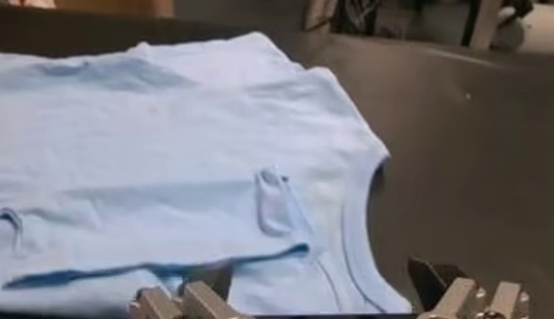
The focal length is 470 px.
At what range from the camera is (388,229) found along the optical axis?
0.319 metres

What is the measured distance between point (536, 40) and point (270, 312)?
9.034ft

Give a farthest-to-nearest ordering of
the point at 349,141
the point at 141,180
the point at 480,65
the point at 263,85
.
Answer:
the point at 480,65, the point at 263,85, the point at 349,141, the point at 141,180

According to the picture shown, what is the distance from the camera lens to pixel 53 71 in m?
0.459

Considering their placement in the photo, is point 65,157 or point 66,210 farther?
point 65,157

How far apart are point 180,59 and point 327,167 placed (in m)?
0.228

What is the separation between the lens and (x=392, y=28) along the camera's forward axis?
2809 mm

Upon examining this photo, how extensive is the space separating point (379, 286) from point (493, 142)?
0.207m

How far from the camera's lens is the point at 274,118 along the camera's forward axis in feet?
1.377

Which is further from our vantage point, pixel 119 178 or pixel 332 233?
pixel 119 178

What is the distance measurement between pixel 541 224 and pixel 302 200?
17.2 centimetres

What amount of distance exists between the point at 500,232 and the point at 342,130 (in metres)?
0.152

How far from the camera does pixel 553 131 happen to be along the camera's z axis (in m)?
0.427

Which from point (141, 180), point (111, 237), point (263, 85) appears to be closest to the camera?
point (111, 237)

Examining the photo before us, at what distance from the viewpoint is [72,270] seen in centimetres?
27.4

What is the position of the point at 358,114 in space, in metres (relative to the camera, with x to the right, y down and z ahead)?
(0.073, -0.040, 0.420)

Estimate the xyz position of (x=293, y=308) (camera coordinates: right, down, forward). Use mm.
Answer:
(10, 83, 263)

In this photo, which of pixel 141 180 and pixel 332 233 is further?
pixel 141 180

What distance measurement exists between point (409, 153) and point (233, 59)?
0.741ft

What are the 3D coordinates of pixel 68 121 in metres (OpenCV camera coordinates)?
(-0.177, -0.032, 0.409)

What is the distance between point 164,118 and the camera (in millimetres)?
415

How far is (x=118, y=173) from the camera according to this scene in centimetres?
35.3

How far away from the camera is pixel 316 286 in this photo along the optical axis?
0.276 metres
